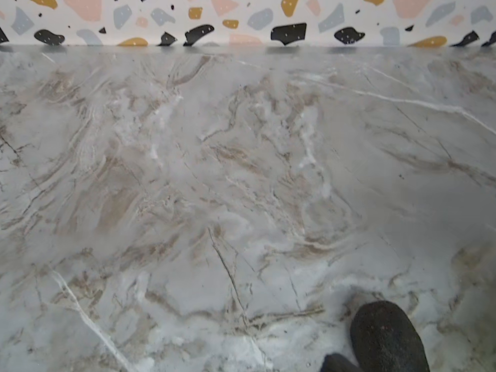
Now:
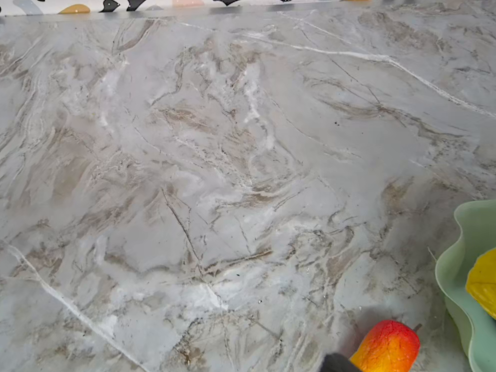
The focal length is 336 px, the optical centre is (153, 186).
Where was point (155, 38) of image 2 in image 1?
[210, 74]
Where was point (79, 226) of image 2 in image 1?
[122, 259]
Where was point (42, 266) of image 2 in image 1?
[82, 296]
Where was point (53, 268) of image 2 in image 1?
[93, 299]
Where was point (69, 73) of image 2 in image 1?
[123, 103]
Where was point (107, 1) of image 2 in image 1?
[165, 36]
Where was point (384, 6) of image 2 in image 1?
[457, 54]
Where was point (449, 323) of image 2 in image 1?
out of view
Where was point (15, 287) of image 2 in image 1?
[55, 314]
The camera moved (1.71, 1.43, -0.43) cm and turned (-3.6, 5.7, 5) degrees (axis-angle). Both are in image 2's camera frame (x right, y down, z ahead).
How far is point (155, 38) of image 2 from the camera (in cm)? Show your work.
In image 1: (210, 74)
Lens distortion: small, but non-square pixels can throw off triangulation
Depth ~ 51.1 cm
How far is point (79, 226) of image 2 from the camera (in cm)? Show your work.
In image 1: (122, 259)
Lens distortion: small, but non-square pixels can throw off triangulation
Depth ~ 37.5 cm
